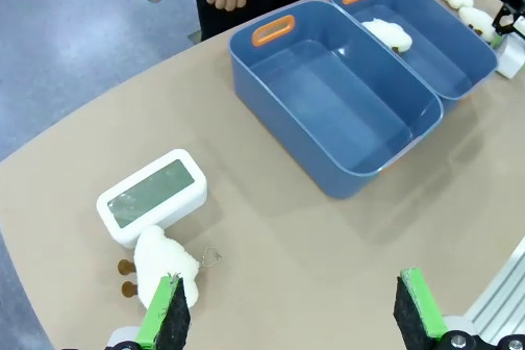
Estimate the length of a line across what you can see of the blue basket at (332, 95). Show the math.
True size ≈ 29.1 cm
Opposite edges: (266, 16), (395, 160)
Size in pixels = √((395 - 266)² + (160 - 16)²) = 193 px
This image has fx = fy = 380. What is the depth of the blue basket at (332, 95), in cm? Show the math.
Distance from the camera = focal length · true size / size in pixels = 380 · 29.1 / 193 = 57.3 cm
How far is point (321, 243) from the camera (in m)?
0.493
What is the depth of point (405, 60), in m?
0.642
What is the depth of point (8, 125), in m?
1.438
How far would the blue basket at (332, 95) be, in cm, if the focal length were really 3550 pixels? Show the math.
Distance from the camera = focal length · true size / size in pixels = 3550 · 29.1 / 193 = 535.3 cm
